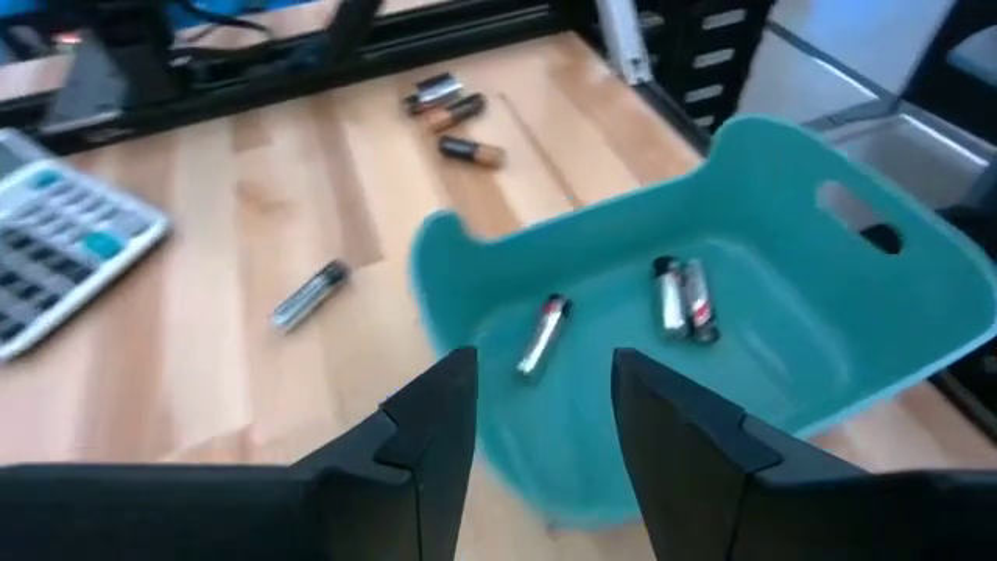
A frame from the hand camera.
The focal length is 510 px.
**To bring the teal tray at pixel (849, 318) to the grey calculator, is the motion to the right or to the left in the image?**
left

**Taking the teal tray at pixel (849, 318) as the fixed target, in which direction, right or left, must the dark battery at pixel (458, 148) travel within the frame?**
right

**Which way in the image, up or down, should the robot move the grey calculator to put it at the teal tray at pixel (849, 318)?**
down

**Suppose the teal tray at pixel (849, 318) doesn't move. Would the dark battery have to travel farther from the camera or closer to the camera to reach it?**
closer

